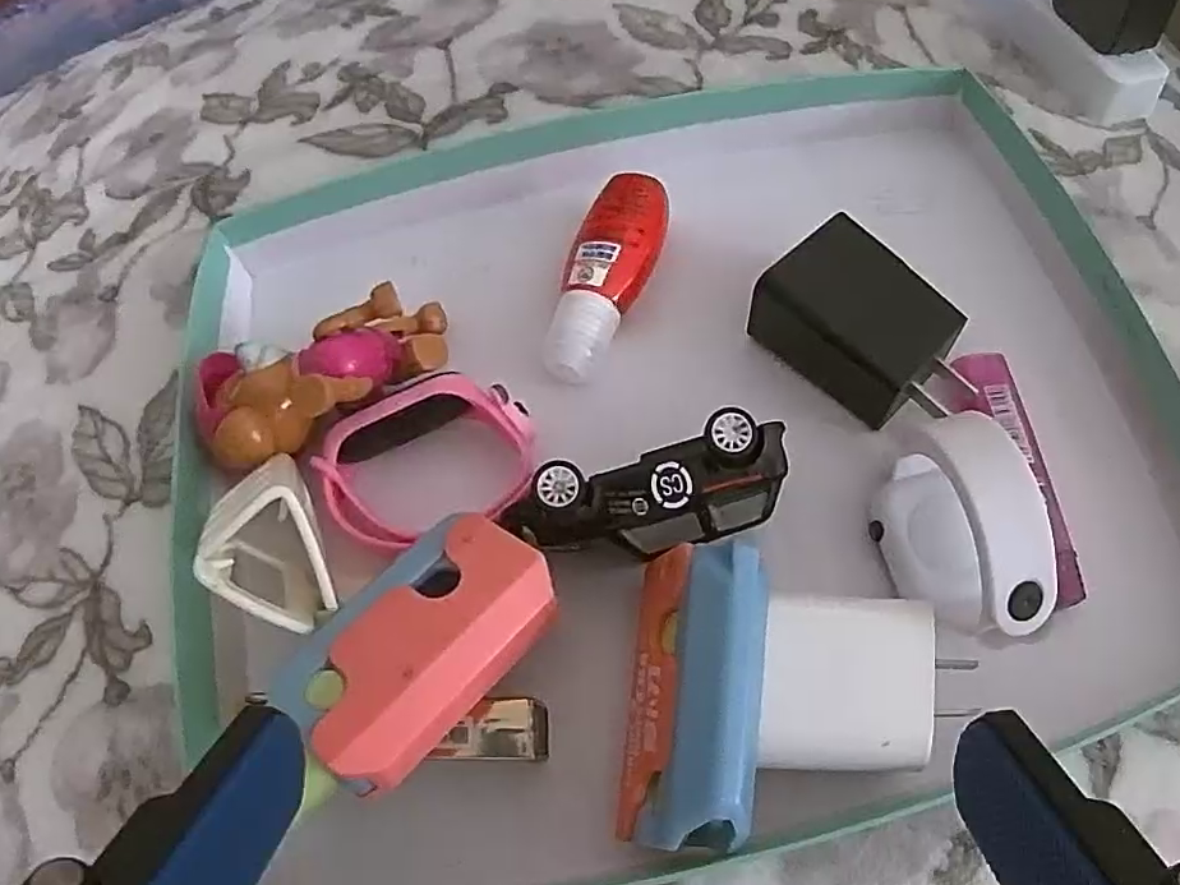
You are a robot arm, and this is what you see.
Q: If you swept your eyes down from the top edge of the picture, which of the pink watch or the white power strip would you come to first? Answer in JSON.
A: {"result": "the white power strip"}
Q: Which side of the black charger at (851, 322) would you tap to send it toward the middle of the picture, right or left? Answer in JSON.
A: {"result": "right"}
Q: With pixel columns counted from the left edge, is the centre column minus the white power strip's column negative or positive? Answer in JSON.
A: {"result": "negative"}
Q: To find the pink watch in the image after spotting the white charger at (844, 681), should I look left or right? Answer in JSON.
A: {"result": "left"}
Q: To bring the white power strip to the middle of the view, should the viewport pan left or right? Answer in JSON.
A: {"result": "right"}
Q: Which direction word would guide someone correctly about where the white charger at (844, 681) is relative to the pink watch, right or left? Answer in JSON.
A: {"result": "right"}
